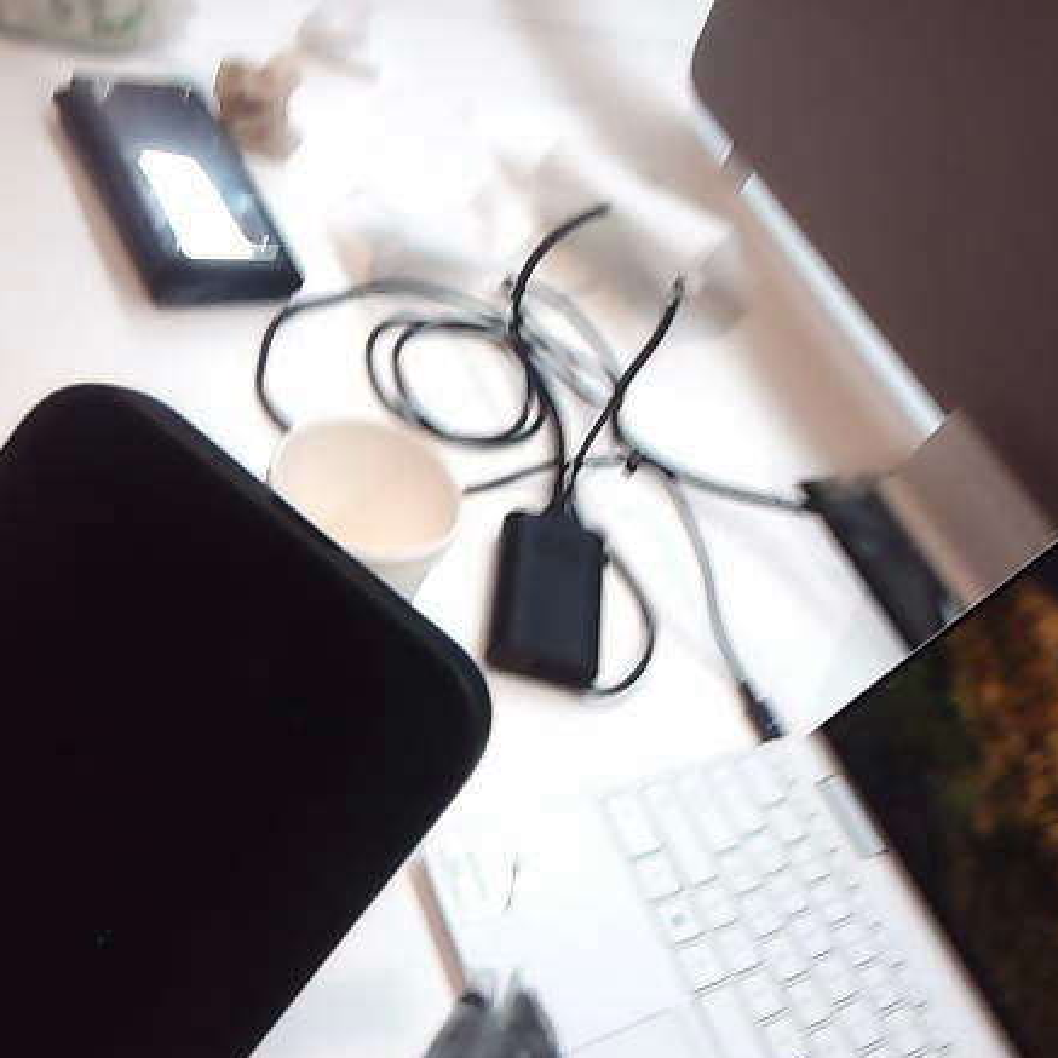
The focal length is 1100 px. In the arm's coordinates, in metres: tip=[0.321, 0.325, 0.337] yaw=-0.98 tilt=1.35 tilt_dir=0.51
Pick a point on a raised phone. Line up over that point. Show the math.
Raised phone: pixel (117, 778)
Where the gripper would land: below the picture
Error right in the picture ≈ -0.045 m
Error up in the picture ≈ 0.051 m
Picture right, in the arm's axes = (cos(yaw), sin(yaw)) = (cos(-0.98), sin(-0.98)) = (0.557, -0.830)
Picture up, in the arm's axes = (-sin(yaw), cos(yaw)) = (0.830, 0.557)
Move = error right * picture right + error up * picture up = -0.045 * (0.557, -0.830) + 0.051 * (0.830, 0.557) = (0.017, 0.066) m
Target = tip + move = (0.321, 0.325) + (0.017, 0.066) = (0.338, 0.391) m
Length of the move = sqrt(0.017^2 + 0.066^2) = 0.068 m
Already lined up (within 0.02 m)? 0.068 >= 0.02, so no
